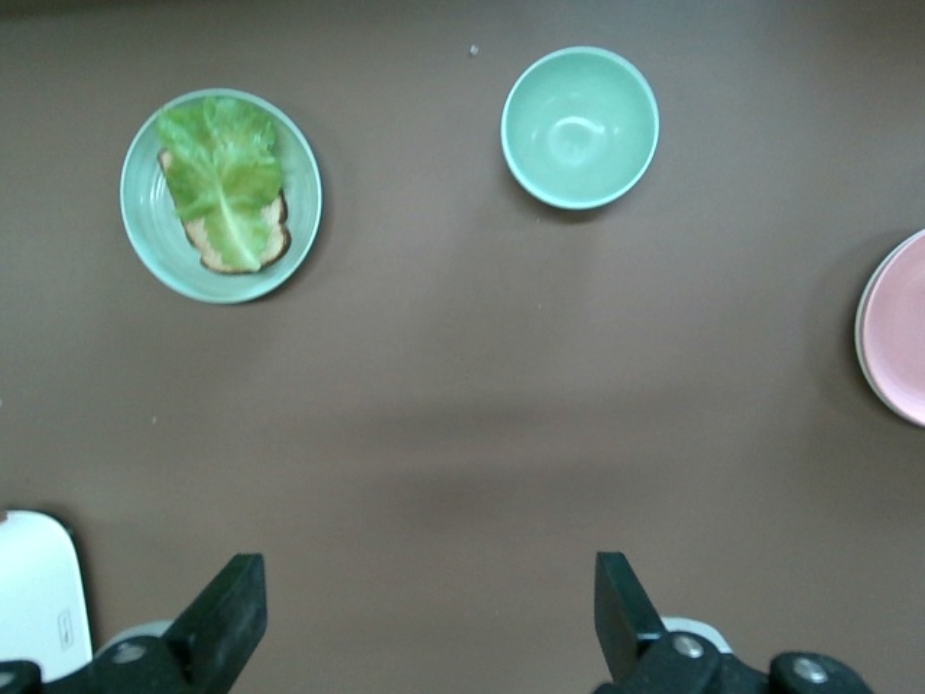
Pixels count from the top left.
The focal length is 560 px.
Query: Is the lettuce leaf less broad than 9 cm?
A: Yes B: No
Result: B
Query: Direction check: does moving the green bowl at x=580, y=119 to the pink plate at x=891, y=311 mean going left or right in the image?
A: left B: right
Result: B
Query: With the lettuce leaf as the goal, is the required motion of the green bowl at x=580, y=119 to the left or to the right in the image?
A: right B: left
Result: B
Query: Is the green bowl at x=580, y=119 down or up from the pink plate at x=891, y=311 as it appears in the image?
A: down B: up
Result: B
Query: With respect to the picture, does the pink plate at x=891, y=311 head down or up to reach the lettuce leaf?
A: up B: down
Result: A
